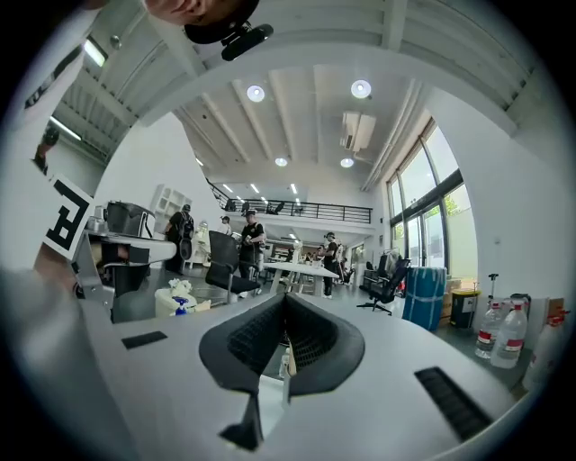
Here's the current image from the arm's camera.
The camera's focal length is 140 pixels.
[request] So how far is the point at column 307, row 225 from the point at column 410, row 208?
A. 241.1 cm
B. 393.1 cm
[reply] B.
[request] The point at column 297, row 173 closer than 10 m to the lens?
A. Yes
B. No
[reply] A.
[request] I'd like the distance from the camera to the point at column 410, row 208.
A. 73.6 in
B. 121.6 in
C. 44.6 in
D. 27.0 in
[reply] B.
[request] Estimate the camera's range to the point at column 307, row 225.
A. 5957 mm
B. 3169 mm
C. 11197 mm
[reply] A.
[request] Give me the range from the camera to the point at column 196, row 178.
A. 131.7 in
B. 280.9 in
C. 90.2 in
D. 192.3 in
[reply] A.
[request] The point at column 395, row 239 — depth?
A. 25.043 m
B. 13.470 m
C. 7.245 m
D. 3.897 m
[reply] D.
